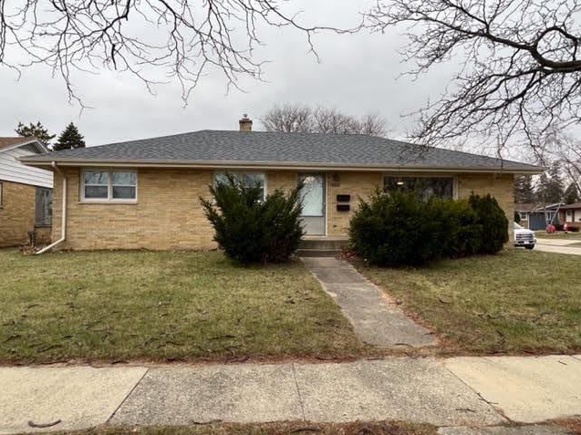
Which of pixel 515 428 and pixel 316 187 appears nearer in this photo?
pixel 515 428

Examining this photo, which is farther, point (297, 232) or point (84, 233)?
point (84, 233)

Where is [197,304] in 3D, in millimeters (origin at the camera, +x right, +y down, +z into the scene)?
(-1325, 1233, 5602)

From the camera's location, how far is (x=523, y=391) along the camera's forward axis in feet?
10.5

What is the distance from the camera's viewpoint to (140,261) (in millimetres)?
9528

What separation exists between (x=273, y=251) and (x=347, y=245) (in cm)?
264

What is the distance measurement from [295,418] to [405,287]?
478 centimetres

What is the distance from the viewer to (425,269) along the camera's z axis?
8.88m

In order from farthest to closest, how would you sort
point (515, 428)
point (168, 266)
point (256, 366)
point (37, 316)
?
point (168, 266), point (37, 316), point (256, 366), point (515, 428)

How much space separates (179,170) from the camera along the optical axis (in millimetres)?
11986

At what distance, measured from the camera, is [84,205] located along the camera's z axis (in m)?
11.8

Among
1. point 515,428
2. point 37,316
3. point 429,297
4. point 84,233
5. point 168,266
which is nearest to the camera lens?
point 515,428

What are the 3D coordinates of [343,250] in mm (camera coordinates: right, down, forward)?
(1476, 914, 10980)

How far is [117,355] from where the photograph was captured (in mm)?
3830

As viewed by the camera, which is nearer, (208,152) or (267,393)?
(267,393)

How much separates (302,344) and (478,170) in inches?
415

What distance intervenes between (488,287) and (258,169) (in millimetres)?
7290

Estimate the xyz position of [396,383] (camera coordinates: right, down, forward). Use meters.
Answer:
(0.89, 1.40, 3.33)

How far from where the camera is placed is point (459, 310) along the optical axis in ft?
18.3

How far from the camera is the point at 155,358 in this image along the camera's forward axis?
378cm

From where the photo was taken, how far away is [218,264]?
9187mm

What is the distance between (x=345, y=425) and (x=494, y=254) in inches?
397

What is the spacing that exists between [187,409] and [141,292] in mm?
3832
